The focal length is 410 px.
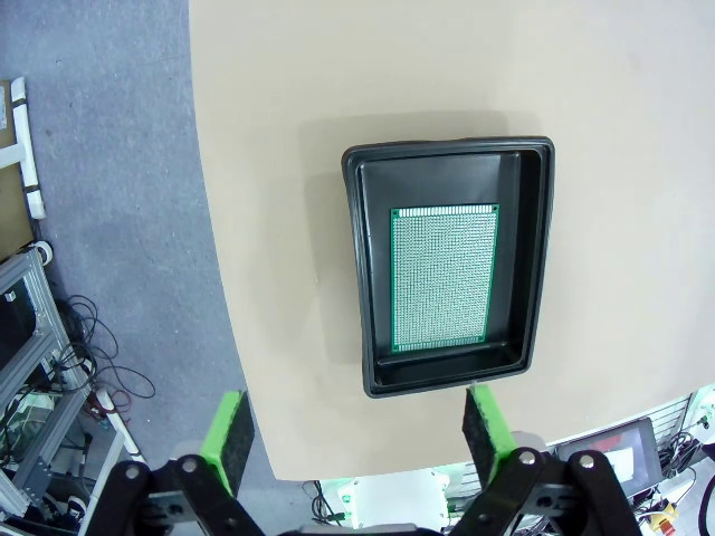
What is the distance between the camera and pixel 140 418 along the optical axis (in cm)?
146.0

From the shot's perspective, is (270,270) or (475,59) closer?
(475,59)

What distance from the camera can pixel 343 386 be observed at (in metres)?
0.339

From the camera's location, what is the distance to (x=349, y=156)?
0.733 ft

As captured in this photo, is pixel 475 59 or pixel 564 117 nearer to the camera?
pixel 475 59

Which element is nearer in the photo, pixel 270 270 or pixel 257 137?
pixel 257 137

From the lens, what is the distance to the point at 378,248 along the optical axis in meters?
0.283

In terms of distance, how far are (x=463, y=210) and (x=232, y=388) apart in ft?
4.392

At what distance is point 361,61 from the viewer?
23.0cm

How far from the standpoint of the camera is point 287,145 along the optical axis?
0.819ft

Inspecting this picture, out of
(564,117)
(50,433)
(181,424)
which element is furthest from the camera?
(181,424)

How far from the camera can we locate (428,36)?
0.738 feet

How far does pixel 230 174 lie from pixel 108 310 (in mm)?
1272

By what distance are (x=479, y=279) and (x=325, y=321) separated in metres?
0.123

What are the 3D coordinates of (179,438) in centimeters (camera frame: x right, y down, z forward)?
(-76.7, 71.0, 152.2)

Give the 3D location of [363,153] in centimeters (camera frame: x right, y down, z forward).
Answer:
(0.4, -6.9, 22.4)

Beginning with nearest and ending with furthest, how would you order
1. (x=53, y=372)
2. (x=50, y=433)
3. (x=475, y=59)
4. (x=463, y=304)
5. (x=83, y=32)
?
(x=475, y=59) < (x=463, y=304) < (x=83, y=32) < (x=50, y=433) < (x=53, y=372)

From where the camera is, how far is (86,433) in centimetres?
150.6

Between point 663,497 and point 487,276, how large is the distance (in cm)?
100.6

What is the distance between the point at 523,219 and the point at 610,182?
0.092m

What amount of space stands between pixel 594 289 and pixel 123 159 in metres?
1.189

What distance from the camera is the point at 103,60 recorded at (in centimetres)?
87.2

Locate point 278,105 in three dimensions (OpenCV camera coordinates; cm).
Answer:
(-5.0, -10.7, 23.8)
